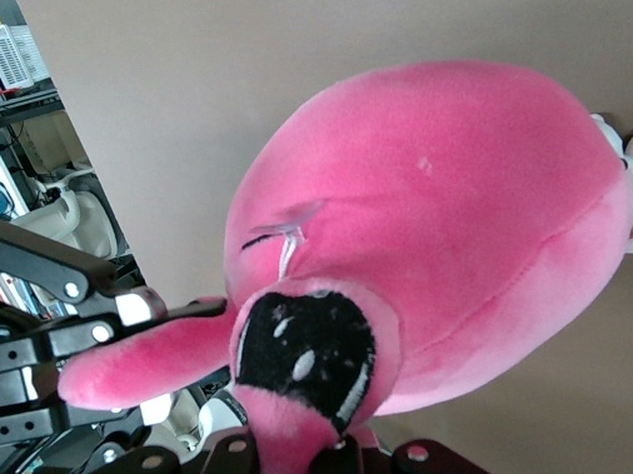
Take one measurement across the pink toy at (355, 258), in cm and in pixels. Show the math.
True size ≈ 12.0 cm
Edge pixels: (275, 134), (447, 400)
Apparent size = √((447 − 275)² + (400 − 134)²) = 317 px
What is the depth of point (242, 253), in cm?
18.3
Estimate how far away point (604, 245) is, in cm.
17.0
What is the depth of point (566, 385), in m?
0.626
